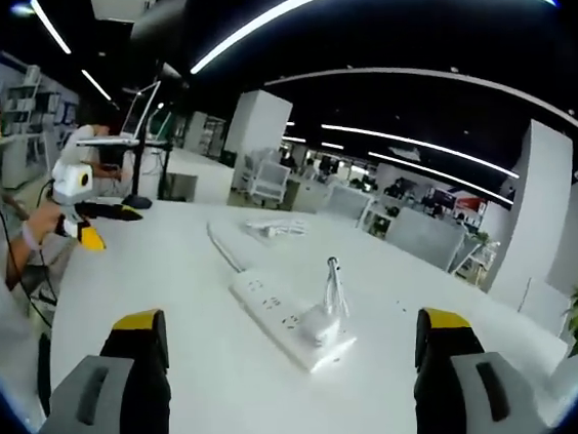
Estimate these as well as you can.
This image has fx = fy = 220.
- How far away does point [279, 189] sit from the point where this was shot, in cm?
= 326.8
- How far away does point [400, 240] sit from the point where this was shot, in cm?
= 116.6
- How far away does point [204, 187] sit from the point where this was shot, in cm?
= 214.4
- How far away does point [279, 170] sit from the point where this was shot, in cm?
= 318.1
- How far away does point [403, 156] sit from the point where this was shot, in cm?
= 389.7
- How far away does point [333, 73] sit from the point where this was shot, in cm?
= 284.3
